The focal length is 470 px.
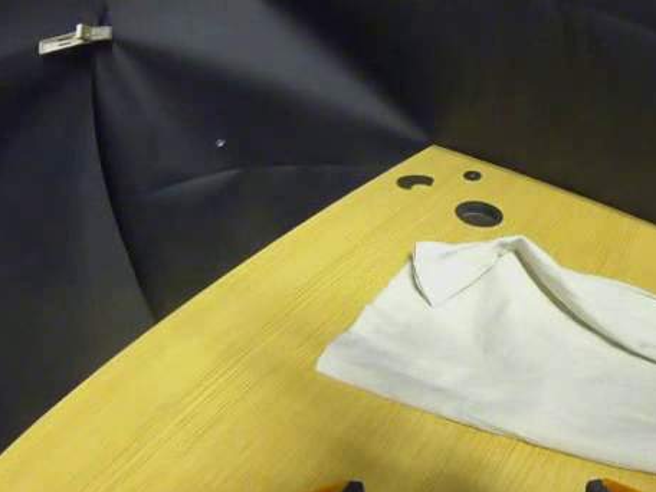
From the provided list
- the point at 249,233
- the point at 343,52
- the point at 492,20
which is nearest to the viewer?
the point at 492,20

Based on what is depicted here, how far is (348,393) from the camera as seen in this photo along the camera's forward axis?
30.3cm

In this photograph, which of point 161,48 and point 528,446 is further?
point 161,48

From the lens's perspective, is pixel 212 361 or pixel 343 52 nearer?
pixel 212 361

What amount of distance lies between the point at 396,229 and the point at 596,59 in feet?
0.92

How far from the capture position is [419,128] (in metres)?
0.60

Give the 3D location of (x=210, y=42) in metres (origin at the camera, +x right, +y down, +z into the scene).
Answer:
(-0.181, -0.308, 0.562)

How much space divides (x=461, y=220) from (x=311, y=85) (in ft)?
0.98

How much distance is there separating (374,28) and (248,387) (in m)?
0.46

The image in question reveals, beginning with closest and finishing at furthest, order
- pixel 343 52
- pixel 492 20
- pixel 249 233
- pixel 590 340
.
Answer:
pixel 590 340, pixel 492 20, pixel 343 52, pixel 249 233

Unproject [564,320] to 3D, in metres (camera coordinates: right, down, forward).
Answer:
(0.195, 0.070, 0.341)

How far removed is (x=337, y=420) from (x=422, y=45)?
1.475 feet

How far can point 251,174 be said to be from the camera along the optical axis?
675 millimetres

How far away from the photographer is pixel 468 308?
36.4cm

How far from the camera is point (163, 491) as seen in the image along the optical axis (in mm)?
245

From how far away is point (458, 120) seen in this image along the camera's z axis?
541 millimetres

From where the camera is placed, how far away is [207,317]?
37.7 centimetres

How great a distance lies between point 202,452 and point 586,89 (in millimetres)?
488

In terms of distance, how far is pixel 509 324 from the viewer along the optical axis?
0.34 metres

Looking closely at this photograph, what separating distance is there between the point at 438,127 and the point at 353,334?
1.175ft

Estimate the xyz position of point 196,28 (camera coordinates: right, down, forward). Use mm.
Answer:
(-203, -329, 548)

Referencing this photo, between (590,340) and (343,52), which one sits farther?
(343,52)

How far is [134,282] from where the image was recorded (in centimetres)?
72.0
